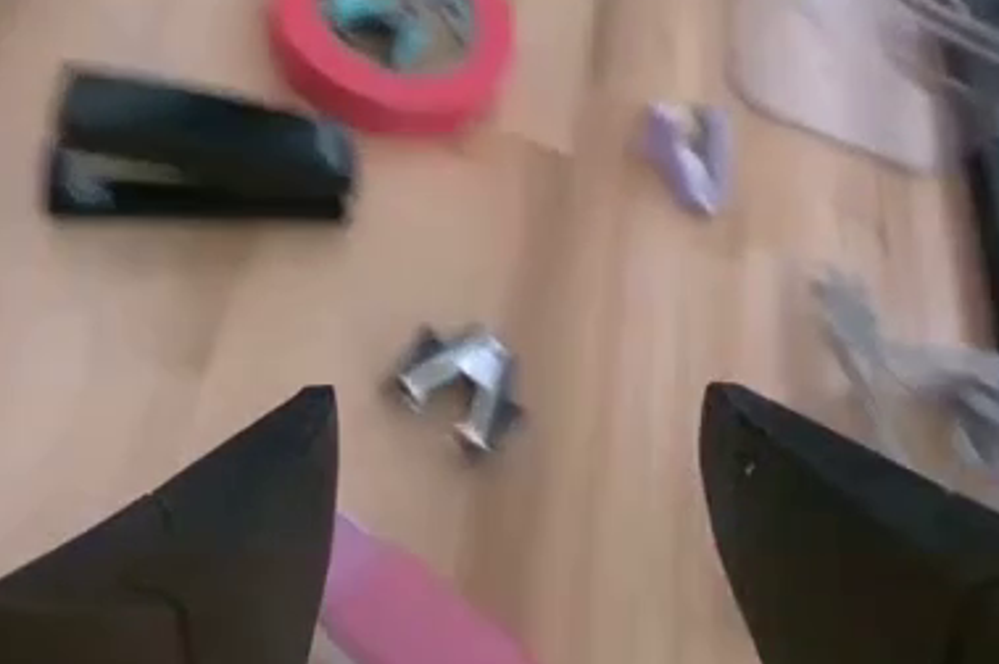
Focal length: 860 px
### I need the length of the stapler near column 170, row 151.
0.110 m

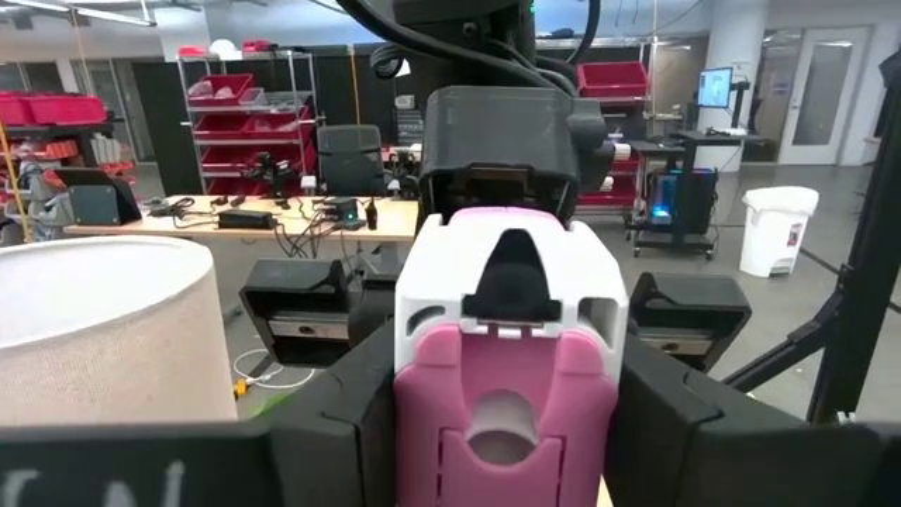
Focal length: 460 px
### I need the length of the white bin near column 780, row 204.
0.641 m

